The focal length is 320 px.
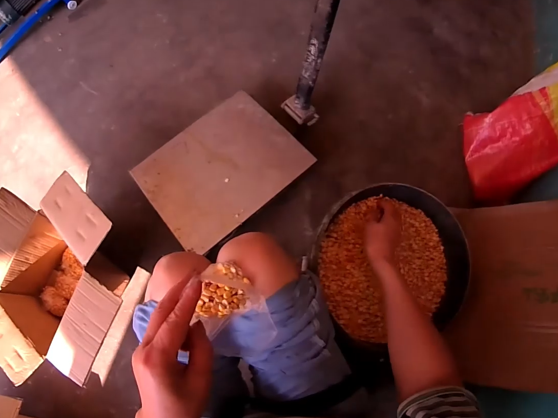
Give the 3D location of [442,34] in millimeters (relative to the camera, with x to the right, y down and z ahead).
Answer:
(848, -842, 1253)

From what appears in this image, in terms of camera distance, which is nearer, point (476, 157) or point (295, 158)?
point (295, 158)

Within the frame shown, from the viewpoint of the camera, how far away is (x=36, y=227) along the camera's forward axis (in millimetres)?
652

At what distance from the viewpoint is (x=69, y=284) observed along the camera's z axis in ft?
2.537

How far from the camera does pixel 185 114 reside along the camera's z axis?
1020 millimetres

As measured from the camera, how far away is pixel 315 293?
42.2 cm

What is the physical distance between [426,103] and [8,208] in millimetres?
1412

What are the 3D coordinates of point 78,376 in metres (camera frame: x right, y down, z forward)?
(-0.426, 0.391, 0.521)

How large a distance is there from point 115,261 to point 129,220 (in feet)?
0.442

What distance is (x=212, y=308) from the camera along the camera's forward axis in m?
0.371

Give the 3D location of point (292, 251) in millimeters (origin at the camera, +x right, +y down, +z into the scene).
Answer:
(40, 122, 901)

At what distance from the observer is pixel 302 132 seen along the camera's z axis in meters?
0.991

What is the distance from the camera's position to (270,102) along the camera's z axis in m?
1.041

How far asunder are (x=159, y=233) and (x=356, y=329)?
0.542m

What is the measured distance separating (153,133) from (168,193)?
1.026 feet

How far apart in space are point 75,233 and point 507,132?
4.385 feet

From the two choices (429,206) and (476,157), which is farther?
(476,157)

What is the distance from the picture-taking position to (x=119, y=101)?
976 millimetres

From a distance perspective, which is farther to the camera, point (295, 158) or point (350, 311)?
point (295, 158)

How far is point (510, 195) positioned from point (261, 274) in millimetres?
943

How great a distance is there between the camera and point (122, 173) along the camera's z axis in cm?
91.9
